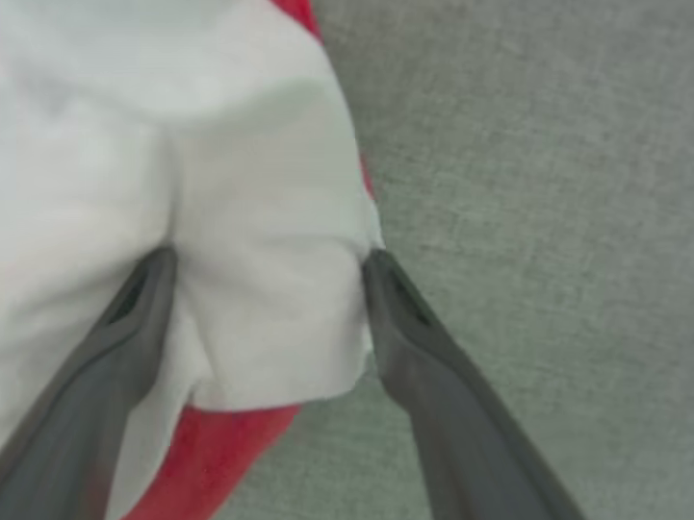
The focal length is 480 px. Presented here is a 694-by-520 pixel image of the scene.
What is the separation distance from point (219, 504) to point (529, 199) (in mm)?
102

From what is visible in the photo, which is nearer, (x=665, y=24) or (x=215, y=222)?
(x=215, y=222)

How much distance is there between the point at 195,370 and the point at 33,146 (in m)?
0.057

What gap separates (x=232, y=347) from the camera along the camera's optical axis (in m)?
0.100

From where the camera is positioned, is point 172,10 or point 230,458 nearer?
point 172,10

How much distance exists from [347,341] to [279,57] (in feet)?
0.198

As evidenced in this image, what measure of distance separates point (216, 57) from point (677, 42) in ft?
0.349

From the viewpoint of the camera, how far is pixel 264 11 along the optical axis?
0.087m

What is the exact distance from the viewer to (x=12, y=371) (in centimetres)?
8.7

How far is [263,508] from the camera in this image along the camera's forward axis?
116 mm

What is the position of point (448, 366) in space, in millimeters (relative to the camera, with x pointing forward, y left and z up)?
(78, -15, -16)

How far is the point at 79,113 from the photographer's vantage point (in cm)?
8.1

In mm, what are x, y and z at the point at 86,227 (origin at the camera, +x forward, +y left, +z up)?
(85, 51, 6)

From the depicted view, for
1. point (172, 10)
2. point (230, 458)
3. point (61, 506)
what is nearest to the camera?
point (61, 506)

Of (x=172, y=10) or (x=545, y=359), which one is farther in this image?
(x=545, y=359)

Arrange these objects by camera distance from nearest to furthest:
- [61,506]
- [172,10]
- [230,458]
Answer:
1. [61,506]
2. [172,10]
3. [230,458]

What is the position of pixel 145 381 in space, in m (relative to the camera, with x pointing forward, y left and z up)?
(0.082, 0.036, -0.022)

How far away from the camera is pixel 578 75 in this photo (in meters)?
0.113

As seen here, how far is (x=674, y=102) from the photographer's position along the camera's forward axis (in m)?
0.121

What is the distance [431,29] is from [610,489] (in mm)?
128

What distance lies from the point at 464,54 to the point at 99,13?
75 millimetres

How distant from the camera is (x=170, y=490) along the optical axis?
0.351ft

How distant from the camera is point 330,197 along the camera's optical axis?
9.8 centimetres
